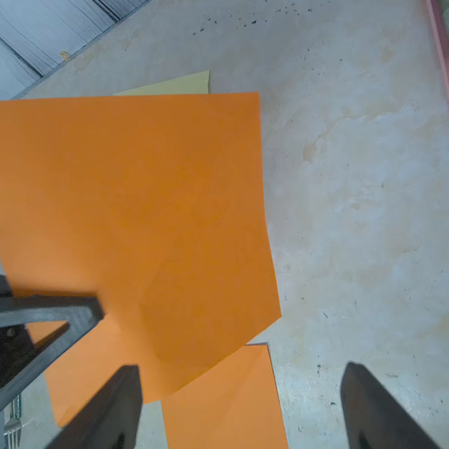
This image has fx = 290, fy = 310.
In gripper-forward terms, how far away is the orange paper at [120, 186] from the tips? 8.2 cm
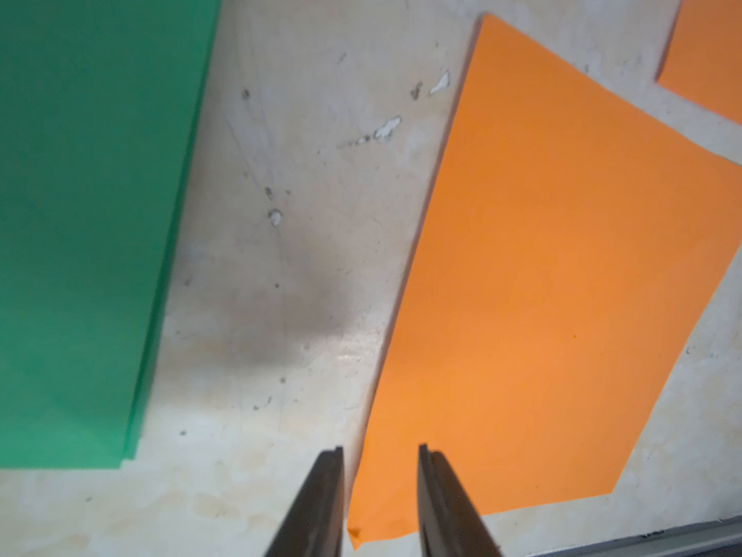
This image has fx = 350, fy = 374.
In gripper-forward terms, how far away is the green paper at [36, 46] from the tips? 2.1 cm
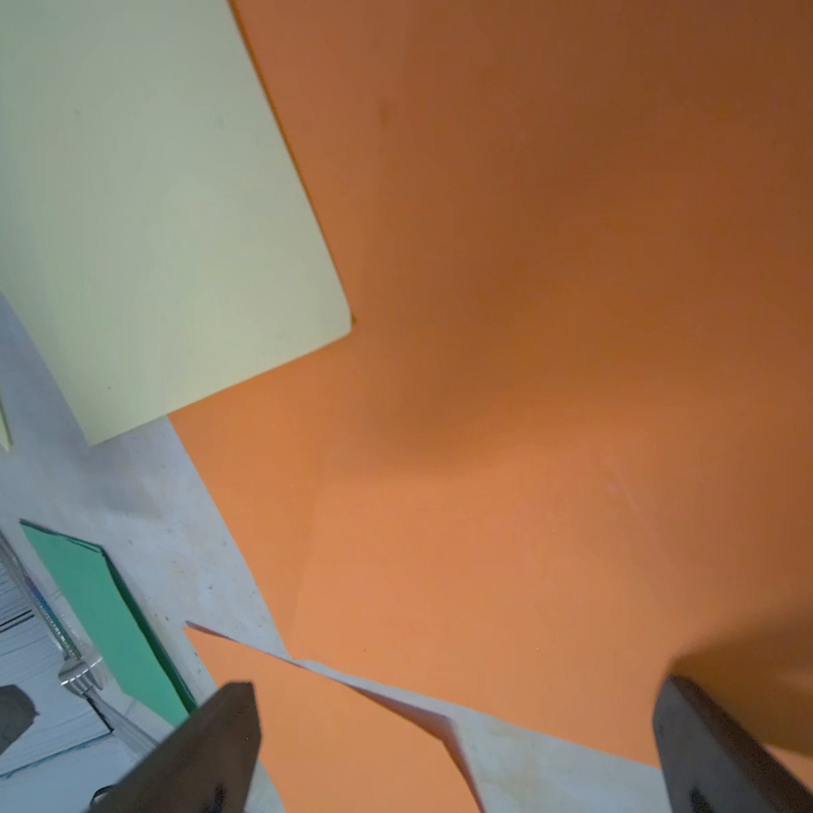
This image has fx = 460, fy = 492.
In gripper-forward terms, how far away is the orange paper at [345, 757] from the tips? 6.2 cm
